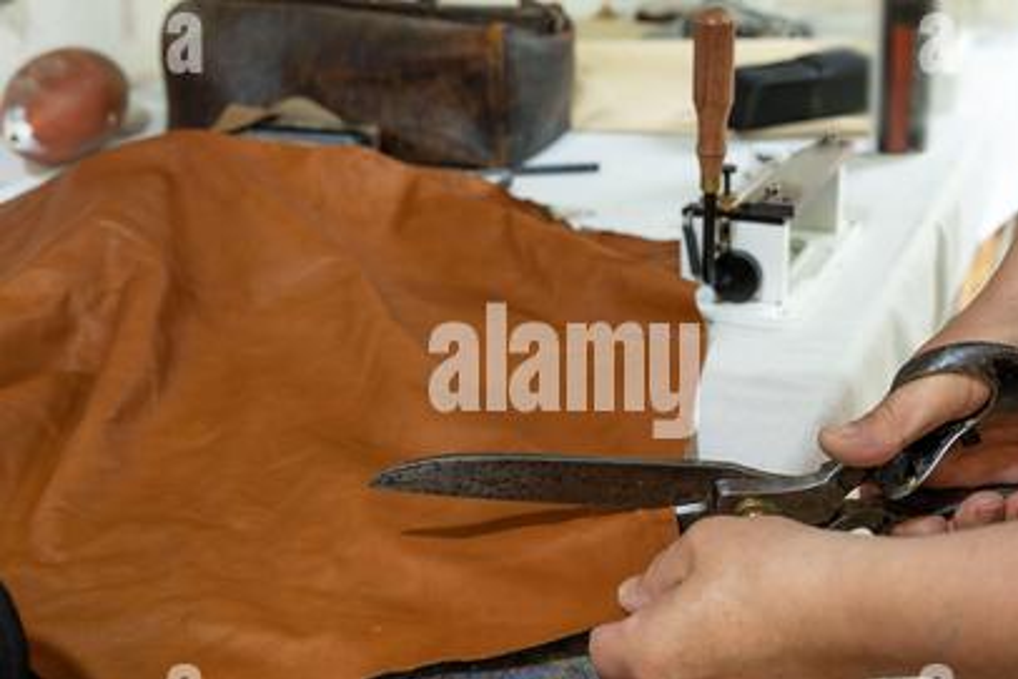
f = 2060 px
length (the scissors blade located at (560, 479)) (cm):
15.4
